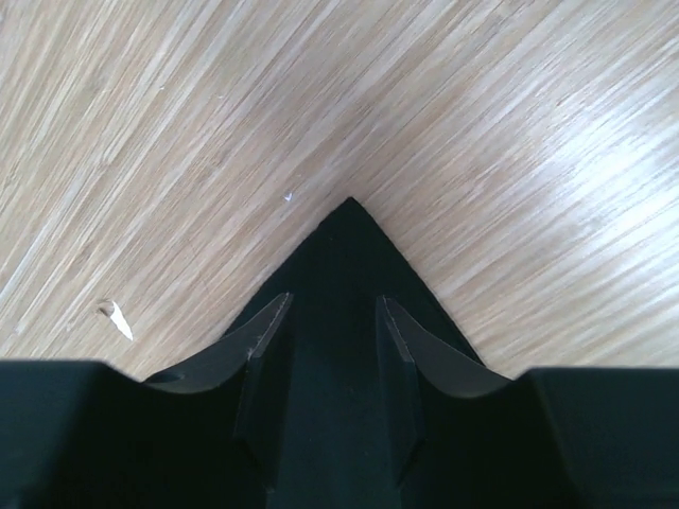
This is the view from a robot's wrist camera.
- Is the black fabric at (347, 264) at a distance of less than 2 inches from the tips of the gripper fingers?
- yes
